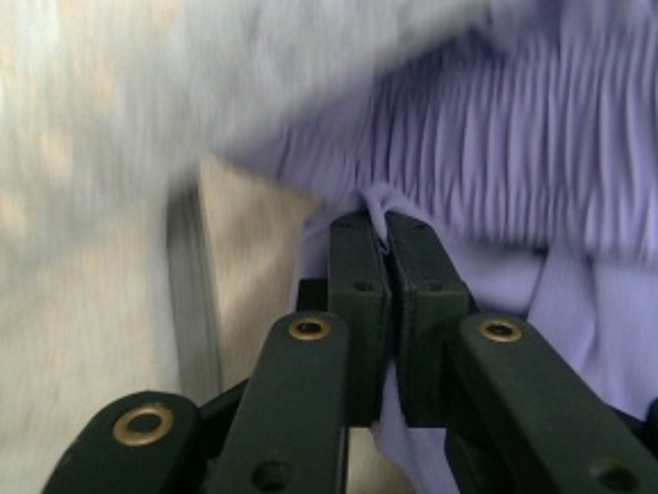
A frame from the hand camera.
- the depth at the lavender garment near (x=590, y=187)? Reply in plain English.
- From where the picture was taken, the lavender garment near (x=590, y=187) is about 114 mm away.
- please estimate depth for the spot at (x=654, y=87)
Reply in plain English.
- The distance between the lens and the spot at (x=654, y=87) is 113 mm.
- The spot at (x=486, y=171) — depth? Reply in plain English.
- The picture puts the spot at (x=486, y=171) at a depth of 118 mm.
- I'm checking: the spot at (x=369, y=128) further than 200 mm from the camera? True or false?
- False
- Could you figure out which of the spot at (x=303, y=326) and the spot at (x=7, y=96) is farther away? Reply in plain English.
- Measured from the camera, the farther of the spot at (x=303, y=326) and the spot at (x=7, y=96) is the spot at (x=7, y=96).
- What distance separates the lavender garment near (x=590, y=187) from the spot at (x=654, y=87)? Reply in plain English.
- A straight line from the lavender garment near (x=590, y=187) to the spot at (x=654, y=87) would be 28 mm long.
